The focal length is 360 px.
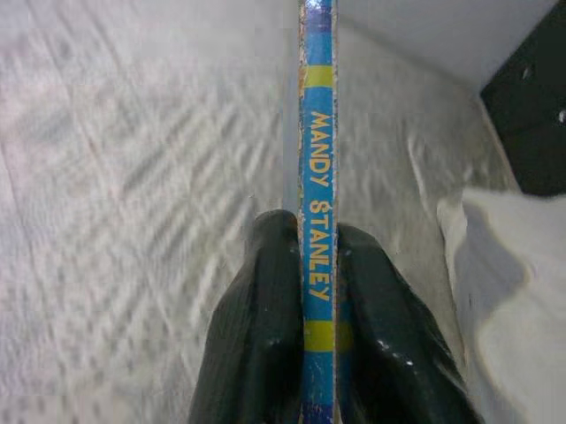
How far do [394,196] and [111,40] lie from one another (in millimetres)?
606

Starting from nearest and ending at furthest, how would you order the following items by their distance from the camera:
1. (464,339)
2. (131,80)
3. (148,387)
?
(148,387)
(464,339)
(131,80)

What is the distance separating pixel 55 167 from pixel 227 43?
0.513 meters

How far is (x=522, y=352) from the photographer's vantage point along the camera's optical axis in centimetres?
41.1

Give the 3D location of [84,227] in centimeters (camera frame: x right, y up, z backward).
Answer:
(-23.4, -2.0, -41.4)

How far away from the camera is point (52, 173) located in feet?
1.452

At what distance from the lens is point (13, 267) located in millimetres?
360

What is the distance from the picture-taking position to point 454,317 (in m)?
0.557

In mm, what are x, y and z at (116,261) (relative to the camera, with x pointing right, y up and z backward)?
(-192, -57, -403)

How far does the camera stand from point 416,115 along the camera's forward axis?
0.963 m

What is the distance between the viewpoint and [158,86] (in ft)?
2.057

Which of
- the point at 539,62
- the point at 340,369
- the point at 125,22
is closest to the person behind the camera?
the point at 340,369

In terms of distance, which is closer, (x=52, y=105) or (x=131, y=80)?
(x=52, y=105)

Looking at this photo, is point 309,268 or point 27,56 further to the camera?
point 27,56

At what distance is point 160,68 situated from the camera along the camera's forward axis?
2.170 ft

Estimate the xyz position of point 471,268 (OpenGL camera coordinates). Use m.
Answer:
(0.278, -0.087, -0.539)

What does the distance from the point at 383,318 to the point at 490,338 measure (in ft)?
1.540

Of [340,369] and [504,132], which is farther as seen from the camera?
[504,132]

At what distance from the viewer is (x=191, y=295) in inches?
16.18

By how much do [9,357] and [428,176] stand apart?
0.760 metres

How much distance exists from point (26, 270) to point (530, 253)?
0.618m

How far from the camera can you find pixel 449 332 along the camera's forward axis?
538 millimetres

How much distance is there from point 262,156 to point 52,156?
30.2 cm
